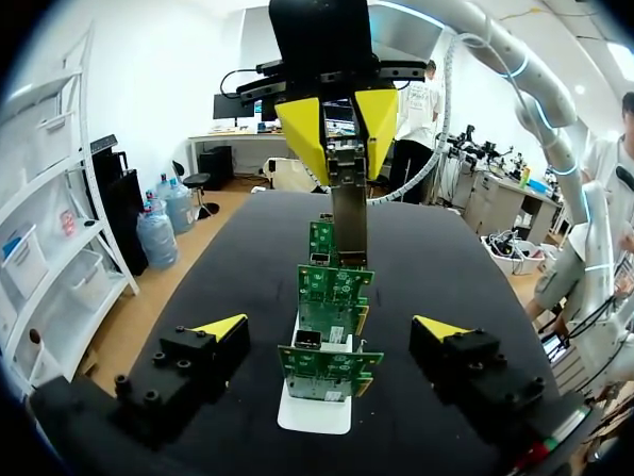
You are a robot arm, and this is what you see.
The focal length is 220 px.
front-most of the optical module @ 349,216, the white holder @ 317,411: The optical module
the spot at 473,245 observed depth: 49.5 cm
line length the optical module @ 349,216 to the white holder @ 317,411: 23.0 cm
direct distance the spot at 292,319–the spot at 354,54: 32.2 cm
range offset the spot at 246,141 behind the spot at 249,206: 212.8 cm
